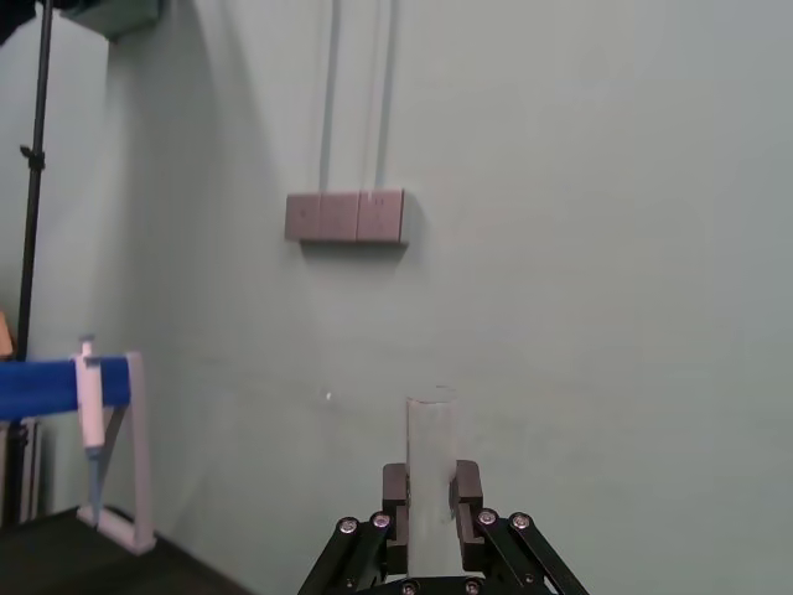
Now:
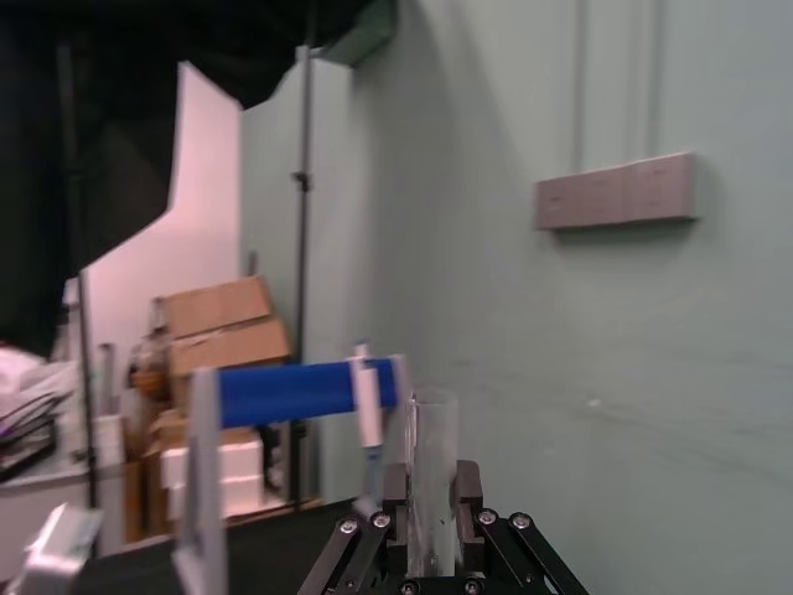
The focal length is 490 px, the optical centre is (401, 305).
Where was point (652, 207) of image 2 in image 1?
[375, 230]
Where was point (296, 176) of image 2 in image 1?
[26, 152]
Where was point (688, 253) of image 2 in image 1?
[400, 271]
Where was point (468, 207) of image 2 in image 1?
[227, 209]
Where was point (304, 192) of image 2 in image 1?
[36, 171]
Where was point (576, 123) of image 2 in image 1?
[325, 148]
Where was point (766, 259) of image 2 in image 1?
[449, 280]
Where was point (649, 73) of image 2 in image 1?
[381, 118]
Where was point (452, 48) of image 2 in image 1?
[220, 50]
